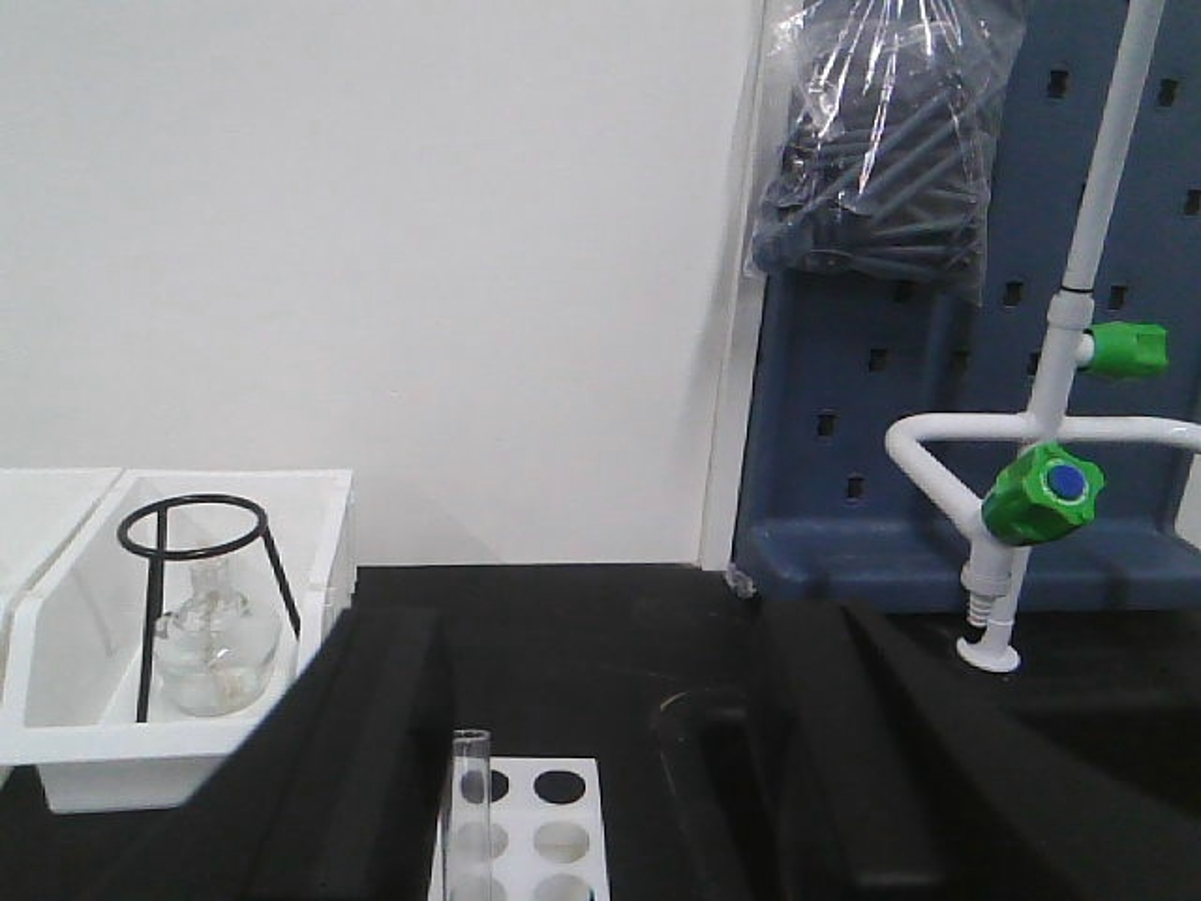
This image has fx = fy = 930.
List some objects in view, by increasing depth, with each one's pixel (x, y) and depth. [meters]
white plastic tray: [545, 847]; 0.387 m
white pipe with green valves: [1049, 492]; 0.436 m
white plastic tray: [66, 710]; 0.523 m
clear glass bottle: [214, 654]; 0.561 m
clear plastic bag: [882, 164]; 0.637 m
blue perforated panel: [826, 513]; 0.793 m

